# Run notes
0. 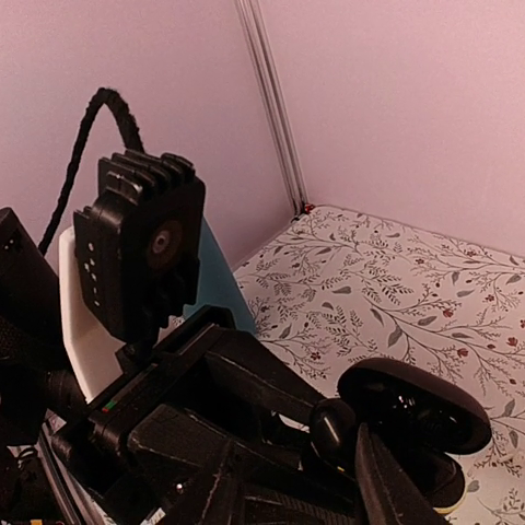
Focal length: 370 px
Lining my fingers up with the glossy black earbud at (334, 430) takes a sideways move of 10 millimetres to the right.
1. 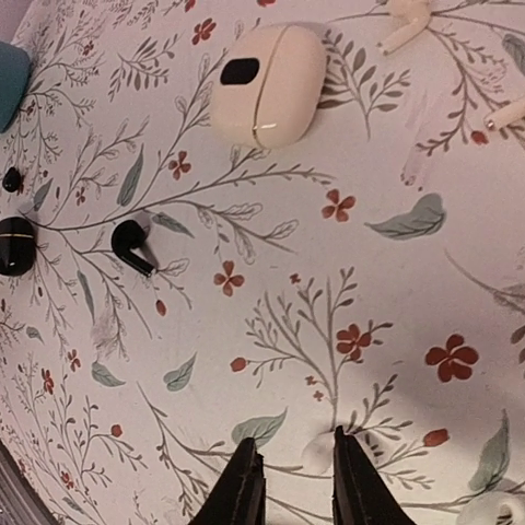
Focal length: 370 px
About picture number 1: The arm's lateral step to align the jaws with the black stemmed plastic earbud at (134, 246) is 80 millimetres to the left.
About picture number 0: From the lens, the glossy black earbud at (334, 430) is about 94 millimetres away.
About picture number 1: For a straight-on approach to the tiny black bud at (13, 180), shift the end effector 233 millimetres to the left and 43 millimetres up.
